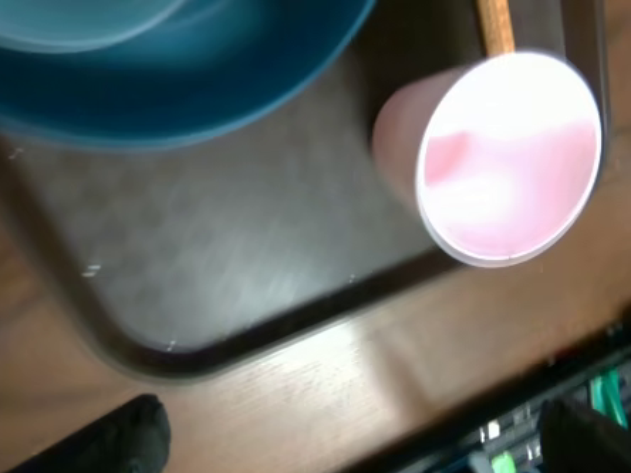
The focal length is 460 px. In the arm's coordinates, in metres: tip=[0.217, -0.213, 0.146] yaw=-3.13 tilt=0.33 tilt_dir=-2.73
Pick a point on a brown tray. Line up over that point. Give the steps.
Brown tray: at (215, 243)
Where the gripper would land: (259, 227)
Gap right in the image ≈ -0.023 m
Gap up in the image ≈ -0.007 m
Image right, in the arm's axes = (cos(yaw), sin(yaw)) = (cos(-3.13), sin(-3.13)) = (-1.000, -0.012)
Image up, in the arm's axes = (-sin(yaw), cos(yaw)) = (0.012, -1.000)
Move = gap right × image right + gap up × image up = -0.023 × (-1.000, -0.012) + (-0.007) × (0.012, -1.000) = (0.023, 0.007) m
Target = tip + move = (0.217, -0.213) + (0.023, 0.007) = (0.240, -0.206) m
Distance to move = √(0.023² + 0.007²) = 0.024 m
Lined up before moving (within 0.02 m)? 0.024 ≥ 0.02, so no
